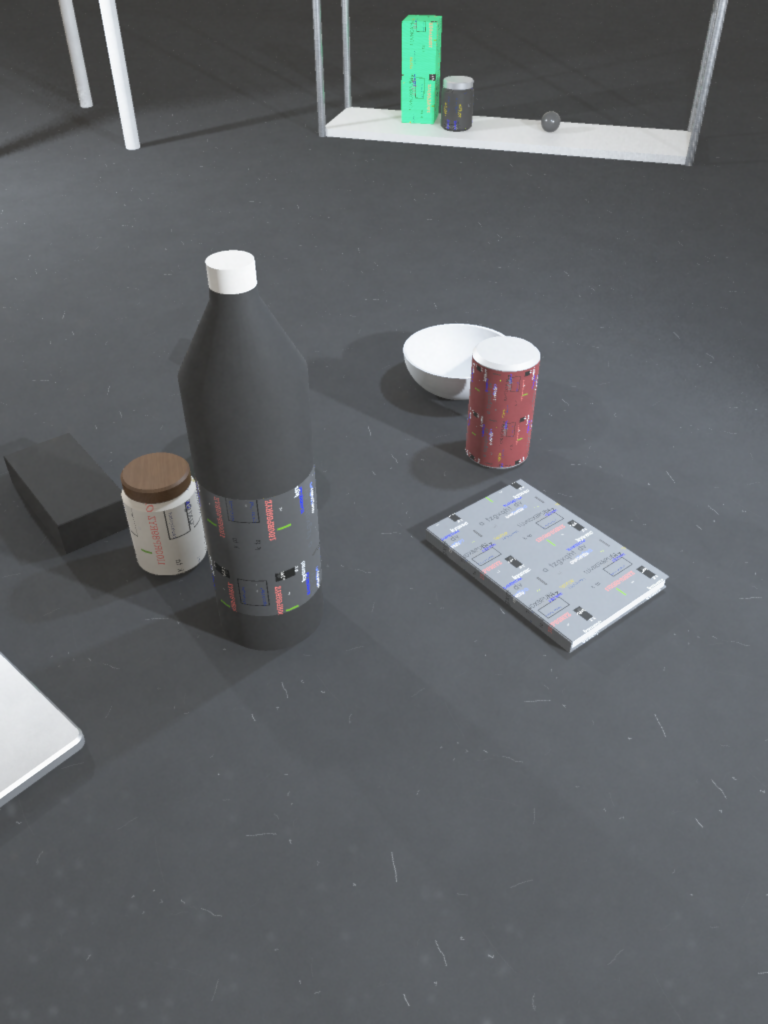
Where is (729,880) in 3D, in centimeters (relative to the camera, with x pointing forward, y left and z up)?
(54.7, -21.9, -23.4)

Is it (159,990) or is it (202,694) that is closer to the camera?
(159,990)

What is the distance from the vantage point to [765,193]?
1.544 metres

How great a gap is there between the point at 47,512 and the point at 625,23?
9.235 feet

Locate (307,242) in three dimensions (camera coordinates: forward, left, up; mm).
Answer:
(1373, 122, 429)

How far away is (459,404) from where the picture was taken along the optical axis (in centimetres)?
99.2

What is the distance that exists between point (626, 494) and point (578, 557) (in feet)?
0.422

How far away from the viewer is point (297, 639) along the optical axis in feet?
2.303

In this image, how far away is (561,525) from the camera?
0.801m

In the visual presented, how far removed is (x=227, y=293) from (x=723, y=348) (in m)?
0.772

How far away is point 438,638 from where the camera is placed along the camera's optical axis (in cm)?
70.9

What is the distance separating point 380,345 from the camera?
3.620 ft

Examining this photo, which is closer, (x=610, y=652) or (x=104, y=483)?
(x=610, y=652)

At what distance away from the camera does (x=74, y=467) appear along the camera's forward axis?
839mm

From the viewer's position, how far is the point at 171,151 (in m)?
1.751

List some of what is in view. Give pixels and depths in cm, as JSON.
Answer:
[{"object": "bottle", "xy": [253, 462], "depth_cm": 58.2}, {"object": "bowl", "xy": [444, 358], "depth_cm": 104.8}]

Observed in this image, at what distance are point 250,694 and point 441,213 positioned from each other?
3.464ft

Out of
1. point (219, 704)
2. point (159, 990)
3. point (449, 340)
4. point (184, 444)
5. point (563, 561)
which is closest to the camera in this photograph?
point (159, 990)
